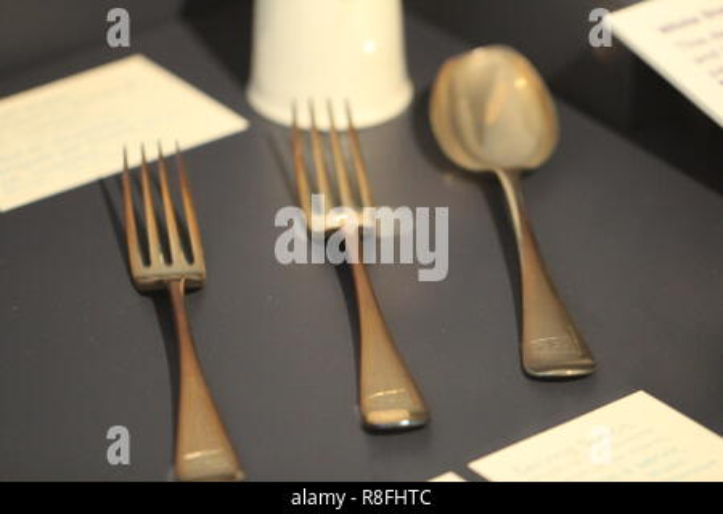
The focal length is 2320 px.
the second silver fork near (375, 334) camera depth (cm) = 97
est. distance the spoon handle near (542, 302) to the second silver fork near (375, 334) (cm) = 7
